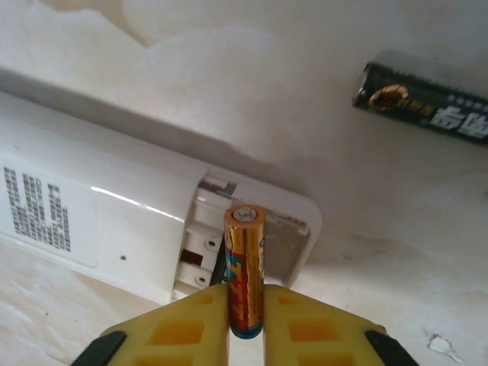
Does moving the dark battery at (427, 103) a short way to the right in the image take it farther from the copper-gold cylindrical battery at (244, 267)? yes
If every pixel's y is replaced by the image height minus y, which side of the copper-gold cylindrical battery at (244, 267) does the dark battery at (427, 103) land on, left or right? right
